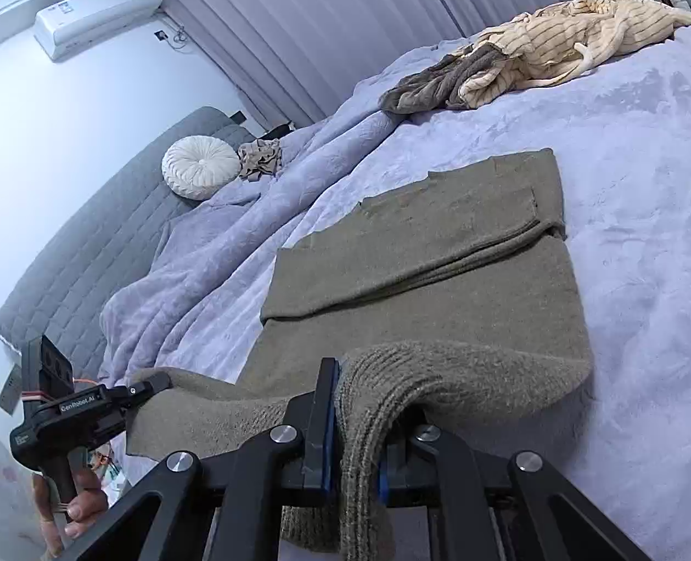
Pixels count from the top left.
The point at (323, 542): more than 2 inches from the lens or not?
Yes.
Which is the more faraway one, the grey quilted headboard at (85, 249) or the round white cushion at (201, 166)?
round white cushion
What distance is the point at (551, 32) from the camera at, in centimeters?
42.2
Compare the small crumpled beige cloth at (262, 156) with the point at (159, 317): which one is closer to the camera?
point at (159, 317)
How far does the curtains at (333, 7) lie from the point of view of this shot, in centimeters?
141.7
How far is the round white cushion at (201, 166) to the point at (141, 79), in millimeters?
930
